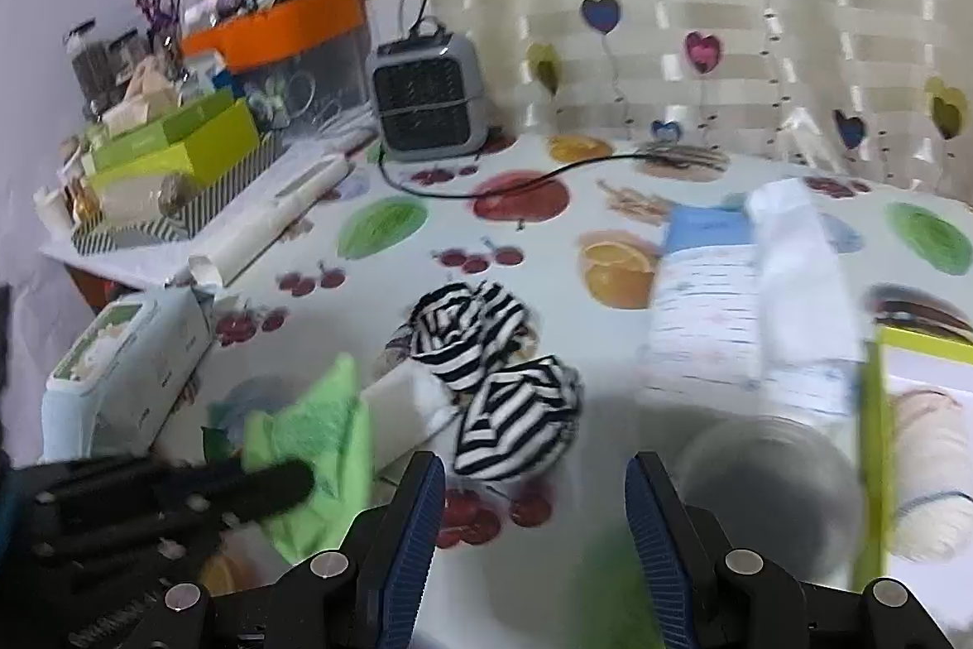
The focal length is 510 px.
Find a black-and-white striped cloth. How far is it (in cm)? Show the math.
Position in the image: (517, 426)
Opposite edges: (507, 479), (531, 361)
Size in pixels = √((531 − 507)² + (479 − 361)²) = 120 px
Physical size ≈ 5.5 cm
Distance from the camera = focal length × physical size ÷ size in pixels = 510 × 5.5 ÷ 120 = 23.4 cm
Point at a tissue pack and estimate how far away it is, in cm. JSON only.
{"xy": [108, 396], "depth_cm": 22.9}
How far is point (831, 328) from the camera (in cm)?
16.3
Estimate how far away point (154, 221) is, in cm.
47.4
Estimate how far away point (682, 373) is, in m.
0.185
